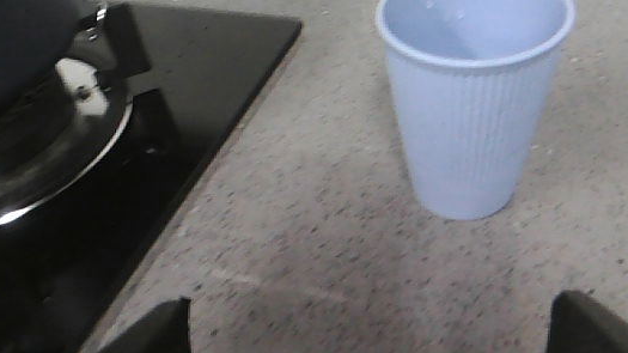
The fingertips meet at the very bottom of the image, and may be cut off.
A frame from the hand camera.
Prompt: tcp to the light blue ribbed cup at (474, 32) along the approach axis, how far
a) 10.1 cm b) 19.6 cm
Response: b

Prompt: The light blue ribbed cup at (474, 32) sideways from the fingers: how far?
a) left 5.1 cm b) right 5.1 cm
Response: b

